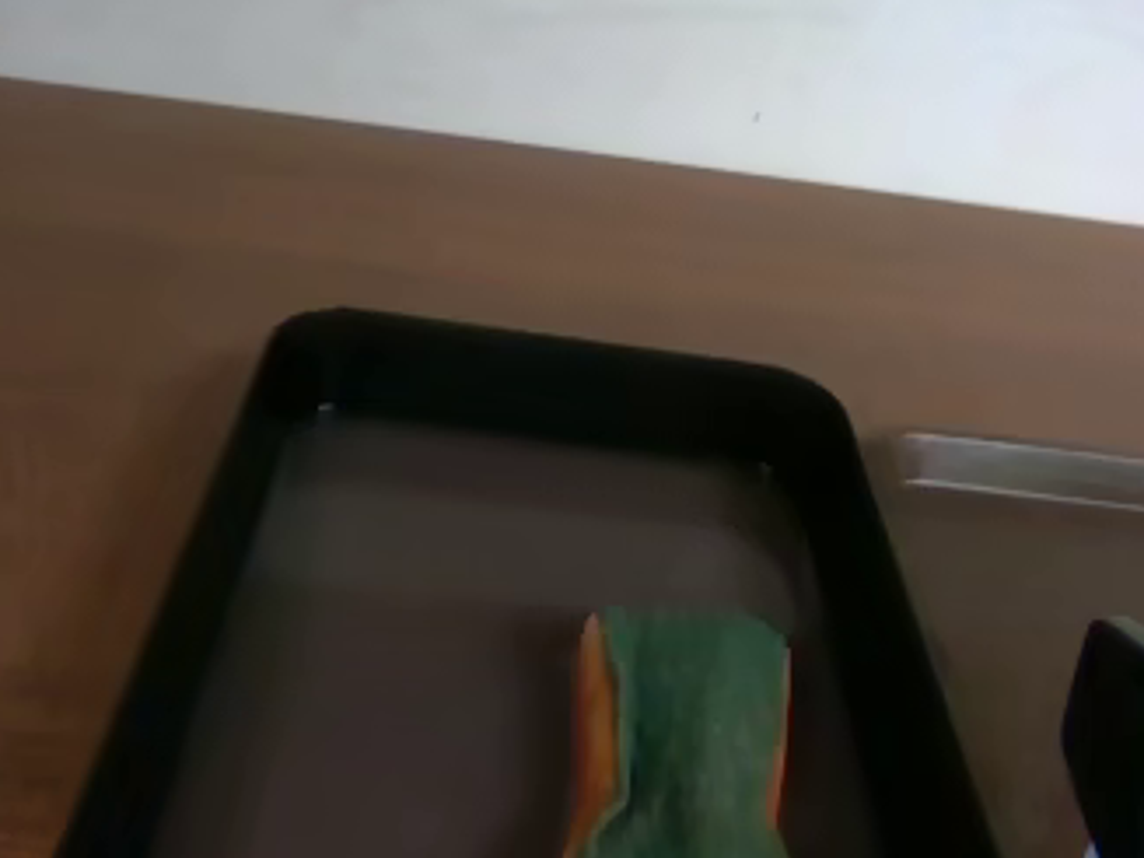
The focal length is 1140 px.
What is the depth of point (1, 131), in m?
0.553
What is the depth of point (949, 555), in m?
0.377
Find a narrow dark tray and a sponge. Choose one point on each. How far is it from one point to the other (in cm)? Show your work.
Narrow dark tray: pixel (330, 768), depth: about 27.4 cm
Sponge: pixel (673, 849), depth: about 24.0 cm
Offset across the image: about 7.8 cm
Depth offset = 27.4 - 24.0 = 3.4 cm
Distance = sqrt(offset across the image^2 + depth offset^2) = sqrt(7.8^2 + 3.4^2) = 8.5 cm
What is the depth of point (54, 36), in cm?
60.2
